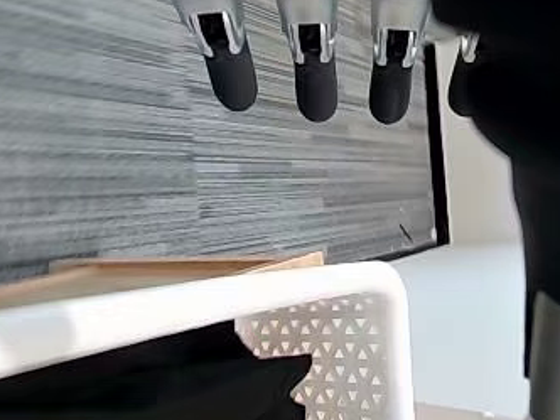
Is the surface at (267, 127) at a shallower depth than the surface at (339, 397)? No.
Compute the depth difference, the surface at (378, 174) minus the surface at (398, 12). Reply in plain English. Close to 1.223 m.
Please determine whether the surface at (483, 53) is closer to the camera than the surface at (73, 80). Yes.
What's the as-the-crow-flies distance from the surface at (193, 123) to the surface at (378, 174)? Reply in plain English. I get 0.598 m.
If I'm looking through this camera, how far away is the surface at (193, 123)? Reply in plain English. About 0.922 m.
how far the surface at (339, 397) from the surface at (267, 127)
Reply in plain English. It comes to 0.753 m.
